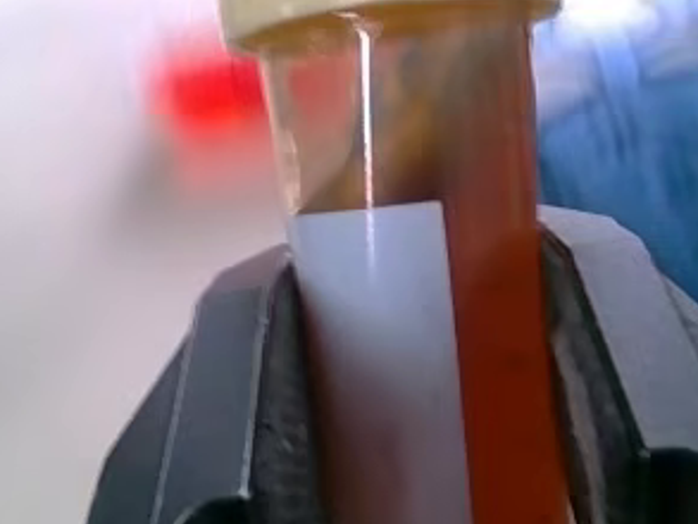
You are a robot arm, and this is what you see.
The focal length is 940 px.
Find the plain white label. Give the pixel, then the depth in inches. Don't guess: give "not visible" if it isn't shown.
(x=384, y=370), 3.2 inches
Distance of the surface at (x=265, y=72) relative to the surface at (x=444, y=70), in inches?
0.7 inches
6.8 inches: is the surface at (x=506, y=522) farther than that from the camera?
no
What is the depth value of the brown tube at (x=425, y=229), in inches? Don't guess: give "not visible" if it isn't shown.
3.1 inches
